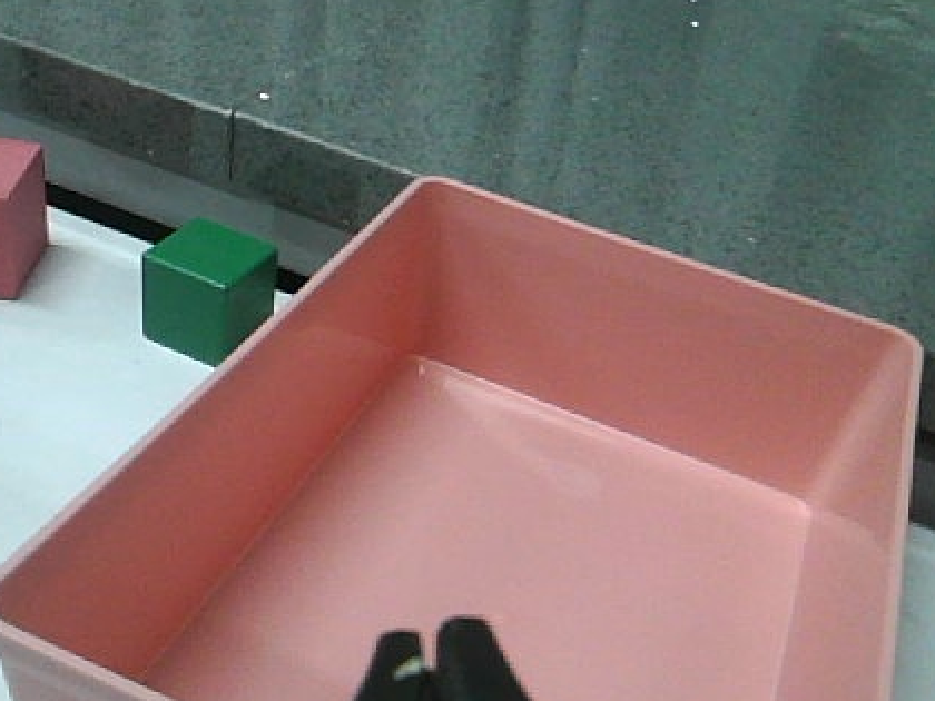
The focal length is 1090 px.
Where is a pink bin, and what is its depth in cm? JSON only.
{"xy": [653, 348], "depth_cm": 52.5}
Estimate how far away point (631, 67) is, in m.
0.72
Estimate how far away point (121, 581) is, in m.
0.36
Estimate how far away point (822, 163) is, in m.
0.65
